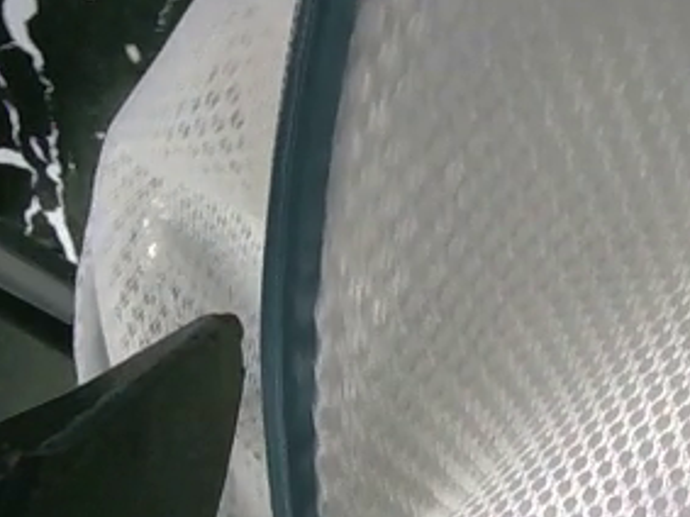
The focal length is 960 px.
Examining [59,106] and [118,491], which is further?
[59,106]

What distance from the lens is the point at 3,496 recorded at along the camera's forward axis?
0.294 ft

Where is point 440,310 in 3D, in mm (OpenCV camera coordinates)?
(13, 7, 129)

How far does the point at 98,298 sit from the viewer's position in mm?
186

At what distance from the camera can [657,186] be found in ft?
0.424

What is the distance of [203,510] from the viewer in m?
0.139

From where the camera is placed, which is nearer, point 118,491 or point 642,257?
point 118,491

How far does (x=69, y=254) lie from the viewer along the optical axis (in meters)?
0.283

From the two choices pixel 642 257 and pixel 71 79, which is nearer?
pixel 642 257

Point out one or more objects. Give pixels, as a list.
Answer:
- grey zip (315,110)

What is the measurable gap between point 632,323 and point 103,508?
0.078 m

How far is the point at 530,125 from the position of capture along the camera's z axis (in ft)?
0.400

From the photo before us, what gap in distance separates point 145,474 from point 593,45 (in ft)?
0.248

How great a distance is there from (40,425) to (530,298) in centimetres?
6.5

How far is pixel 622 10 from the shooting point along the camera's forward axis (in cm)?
11.6

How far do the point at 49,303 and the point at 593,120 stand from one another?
0.728ft

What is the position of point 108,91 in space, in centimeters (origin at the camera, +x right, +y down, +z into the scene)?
(-5.4, -3.9, 23.4)

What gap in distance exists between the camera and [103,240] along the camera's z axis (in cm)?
18.1
